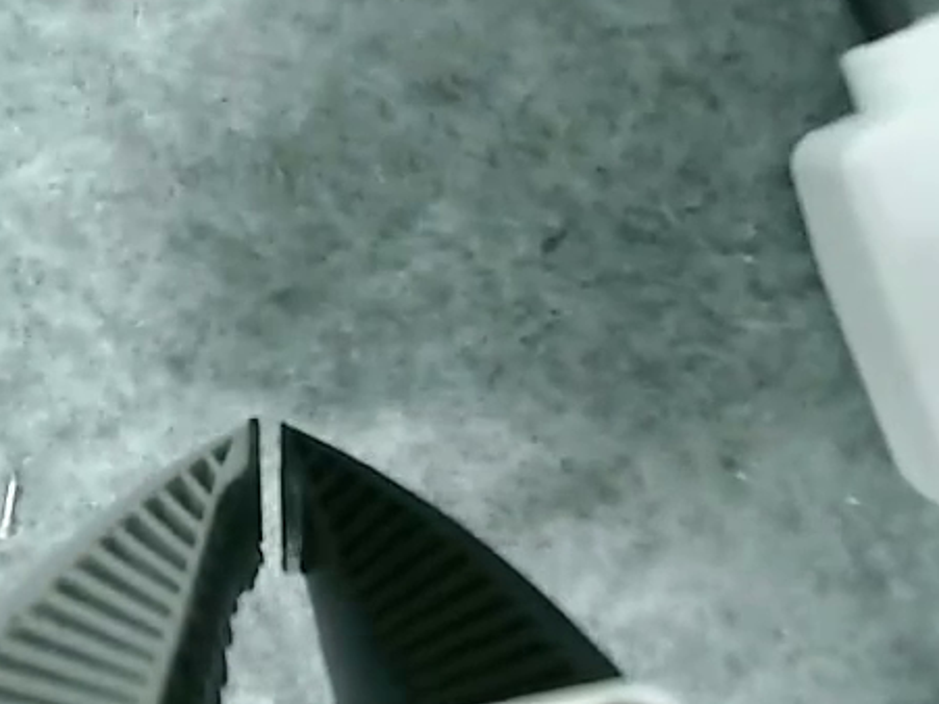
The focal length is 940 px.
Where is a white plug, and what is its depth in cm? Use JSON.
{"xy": [921, 186], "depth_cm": 9.5}
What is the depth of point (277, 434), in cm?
12.2
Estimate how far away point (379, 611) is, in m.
0.089
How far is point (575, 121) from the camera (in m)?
0.112
